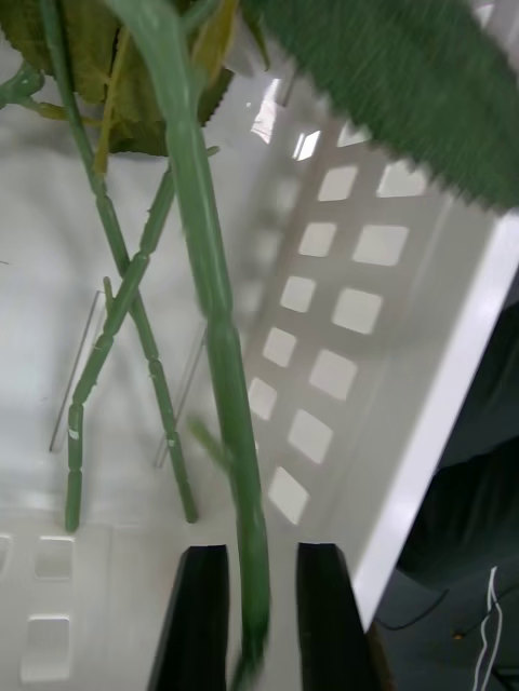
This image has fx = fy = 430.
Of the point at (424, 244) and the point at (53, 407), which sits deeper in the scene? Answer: the point at (53, 407)
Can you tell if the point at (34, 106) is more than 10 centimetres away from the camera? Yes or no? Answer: yes
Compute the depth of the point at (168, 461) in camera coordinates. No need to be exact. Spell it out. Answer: twenty centimetres
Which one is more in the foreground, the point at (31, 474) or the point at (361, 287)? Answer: the point at (361, 287)
